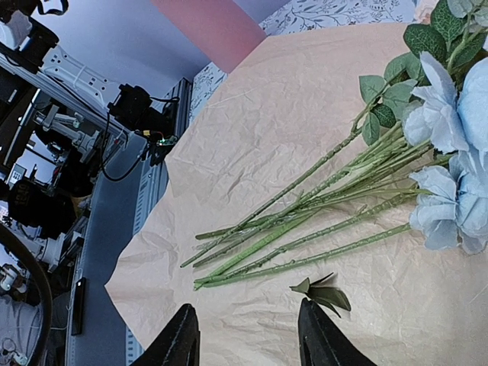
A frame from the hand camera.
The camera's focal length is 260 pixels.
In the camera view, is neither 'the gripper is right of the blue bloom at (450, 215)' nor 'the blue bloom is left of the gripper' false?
No.

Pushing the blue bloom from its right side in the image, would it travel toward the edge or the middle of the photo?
The middle.

